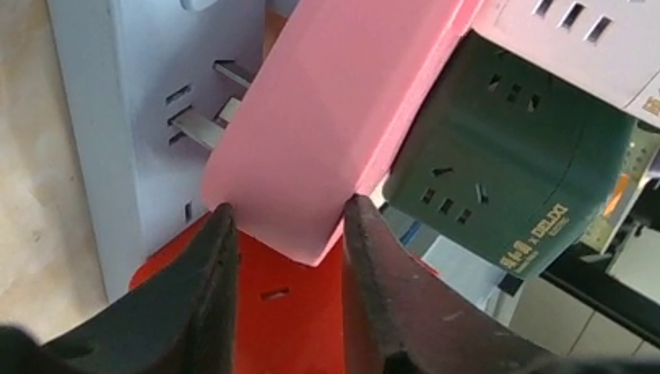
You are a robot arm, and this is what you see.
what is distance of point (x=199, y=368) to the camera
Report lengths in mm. 81 mm
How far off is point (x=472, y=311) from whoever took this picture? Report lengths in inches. 3.6 in
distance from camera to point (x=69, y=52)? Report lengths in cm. 14.8 cm
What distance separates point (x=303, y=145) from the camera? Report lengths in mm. 151 mm
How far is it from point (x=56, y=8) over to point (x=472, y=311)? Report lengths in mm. 105 mm
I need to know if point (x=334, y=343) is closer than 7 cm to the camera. no
